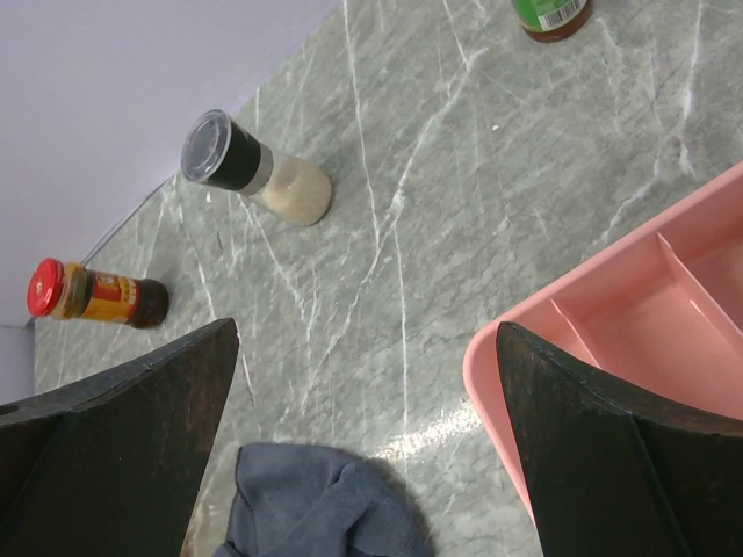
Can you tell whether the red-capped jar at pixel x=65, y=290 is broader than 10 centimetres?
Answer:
No
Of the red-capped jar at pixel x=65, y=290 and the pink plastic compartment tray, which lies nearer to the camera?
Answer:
pink plastic compartment tray
